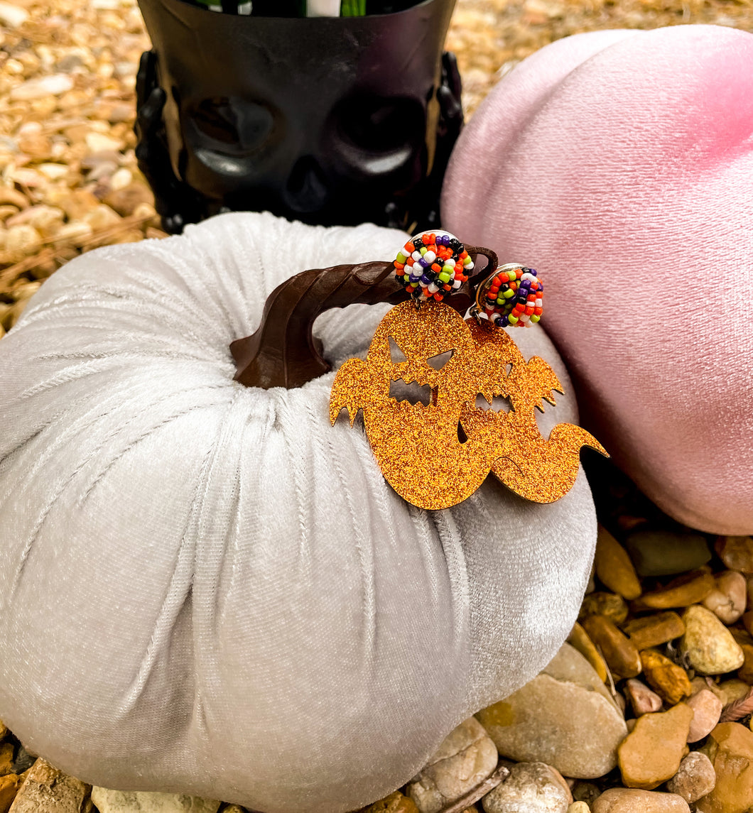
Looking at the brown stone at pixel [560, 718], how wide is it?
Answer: 4.3 centimetres
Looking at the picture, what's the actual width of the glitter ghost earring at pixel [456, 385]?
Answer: 5.5 centimetres
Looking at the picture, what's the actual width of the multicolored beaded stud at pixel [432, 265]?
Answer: 1.8 centimetres
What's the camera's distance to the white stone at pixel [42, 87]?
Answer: 53.0 centimetres
